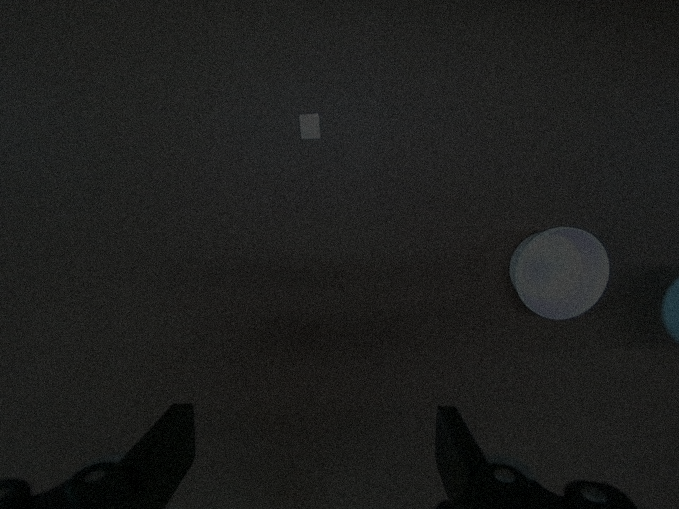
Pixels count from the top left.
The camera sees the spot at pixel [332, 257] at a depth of 21.5 inches.
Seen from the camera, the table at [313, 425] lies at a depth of 23.1 inches.
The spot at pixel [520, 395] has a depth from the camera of 23.2 inches.
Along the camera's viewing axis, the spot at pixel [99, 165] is 20.3 inches out.
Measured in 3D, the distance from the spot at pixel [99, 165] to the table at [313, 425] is 17.7 inches.
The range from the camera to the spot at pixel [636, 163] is 21.2 inches.
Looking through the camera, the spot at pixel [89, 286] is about 21.3 inches away.
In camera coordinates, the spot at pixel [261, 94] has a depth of 20.0 inches.
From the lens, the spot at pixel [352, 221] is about 21.2 inches away.
